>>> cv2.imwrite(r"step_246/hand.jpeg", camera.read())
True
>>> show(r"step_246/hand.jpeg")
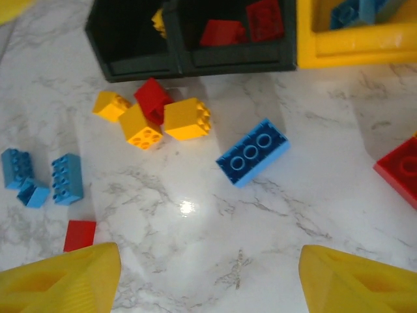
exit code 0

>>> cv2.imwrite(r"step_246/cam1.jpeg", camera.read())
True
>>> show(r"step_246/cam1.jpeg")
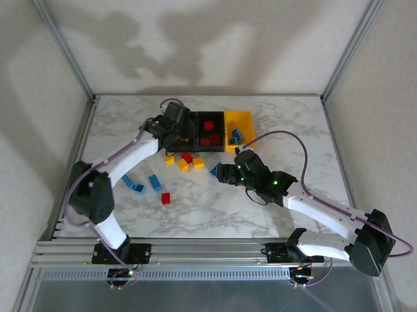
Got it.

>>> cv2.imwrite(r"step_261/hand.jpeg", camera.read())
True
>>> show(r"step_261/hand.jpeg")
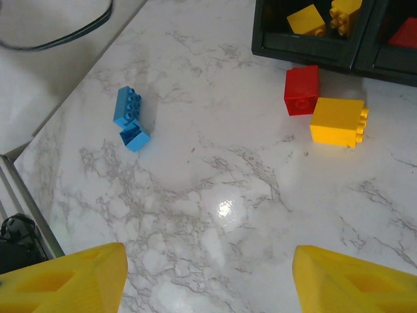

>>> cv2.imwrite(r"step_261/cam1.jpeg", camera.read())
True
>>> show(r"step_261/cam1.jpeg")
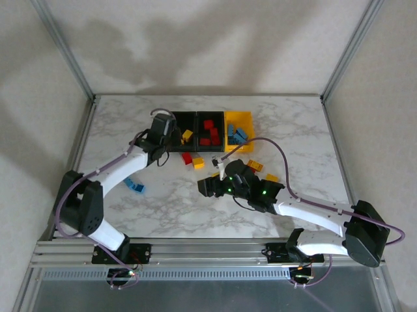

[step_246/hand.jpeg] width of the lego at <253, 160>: 35 mm
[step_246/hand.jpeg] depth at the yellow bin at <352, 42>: 207 mm
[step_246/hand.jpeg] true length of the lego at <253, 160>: 64 mm
